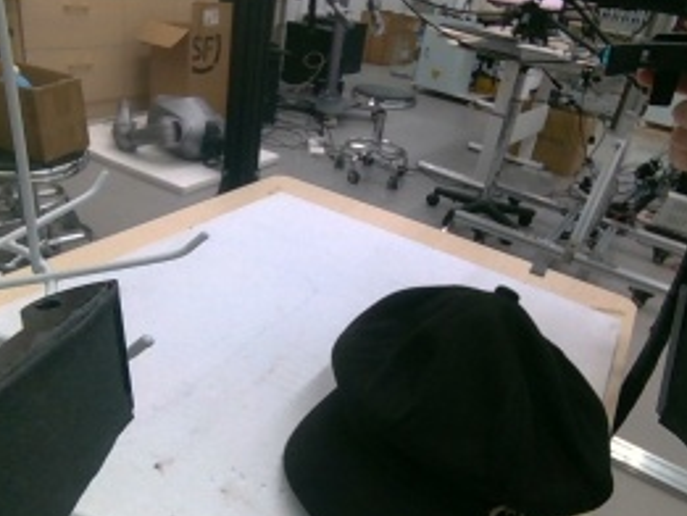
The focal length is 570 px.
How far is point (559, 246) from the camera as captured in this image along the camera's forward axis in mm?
2300

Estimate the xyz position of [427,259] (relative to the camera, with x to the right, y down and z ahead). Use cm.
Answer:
(10.9, 0.2, 74.5)

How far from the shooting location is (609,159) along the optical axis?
90.64 inches

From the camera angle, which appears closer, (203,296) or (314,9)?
(203,296)

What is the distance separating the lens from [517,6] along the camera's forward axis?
211.2 cm

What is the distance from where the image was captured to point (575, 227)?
94.70 inches

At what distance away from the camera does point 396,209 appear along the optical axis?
2.570m

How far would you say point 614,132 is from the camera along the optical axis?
2308mm

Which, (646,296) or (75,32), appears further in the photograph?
(75,32)

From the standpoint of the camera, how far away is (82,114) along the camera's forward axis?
1326 mm

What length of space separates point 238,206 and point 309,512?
51.4 cm

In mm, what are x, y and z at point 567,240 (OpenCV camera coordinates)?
(891, -67, 2287)

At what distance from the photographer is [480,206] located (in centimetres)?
255.1

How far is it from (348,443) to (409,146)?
307.5cm

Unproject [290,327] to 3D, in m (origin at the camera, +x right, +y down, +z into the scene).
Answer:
(-0.052, 0.069, 0.556)

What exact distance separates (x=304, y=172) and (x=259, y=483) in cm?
247.7

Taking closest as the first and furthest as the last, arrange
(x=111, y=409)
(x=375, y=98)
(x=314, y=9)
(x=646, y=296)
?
(x=111, y=409) → (x=646, y=296) → (x=375, y=98) → (x=314, y=9)

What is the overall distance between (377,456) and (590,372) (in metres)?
0.303

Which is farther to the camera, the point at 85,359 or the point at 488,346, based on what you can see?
the point at 488,346

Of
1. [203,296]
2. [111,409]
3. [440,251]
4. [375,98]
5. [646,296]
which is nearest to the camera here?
[111,409]

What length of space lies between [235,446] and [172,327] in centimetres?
15.9

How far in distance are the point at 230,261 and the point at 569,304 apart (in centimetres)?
41.7

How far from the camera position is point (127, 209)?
206.4 cm
